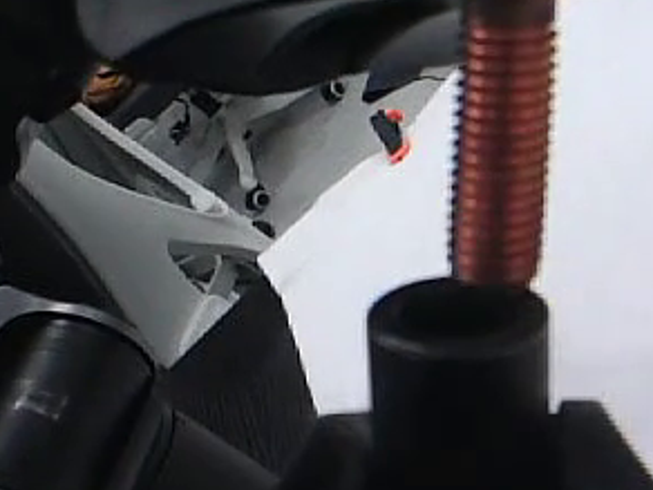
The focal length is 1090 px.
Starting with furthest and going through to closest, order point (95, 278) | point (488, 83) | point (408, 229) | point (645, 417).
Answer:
point (95, 278) > point (408, 229) > point (645, 417) > point (488, 83)

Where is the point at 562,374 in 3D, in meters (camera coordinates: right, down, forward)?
(0.103, 0.057, 0.477)

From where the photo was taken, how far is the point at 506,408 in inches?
3.98

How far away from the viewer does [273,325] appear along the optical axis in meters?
0.735

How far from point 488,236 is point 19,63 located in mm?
132

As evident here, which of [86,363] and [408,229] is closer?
[86,363]

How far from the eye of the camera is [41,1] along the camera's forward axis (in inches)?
7.17

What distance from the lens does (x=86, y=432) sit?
47.5cm

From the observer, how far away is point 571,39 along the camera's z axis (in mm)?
659

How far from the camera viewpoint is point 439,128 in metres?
0.730

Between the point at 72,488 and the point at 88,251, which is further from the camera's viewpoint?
the point at 88,251

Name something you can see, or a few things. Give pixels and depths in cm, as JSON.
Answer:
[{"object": "black sleeve", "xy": [459, 468], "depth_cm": 10.2}, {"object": "copper bolt", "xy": [502, 168], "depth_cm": 10.6}]

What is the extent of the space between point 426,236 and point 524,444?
21.87 inches

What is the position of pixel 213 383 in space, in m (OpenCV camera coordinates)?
(-0.073, 0.091, 0.751)

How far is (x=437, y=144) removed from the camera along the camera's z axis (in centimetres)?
71.7

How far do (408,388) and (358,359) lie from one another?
53.0 cm

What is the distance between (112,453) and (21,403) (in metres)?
0.043

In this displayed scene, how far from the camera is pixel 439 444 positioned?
0.335 feet
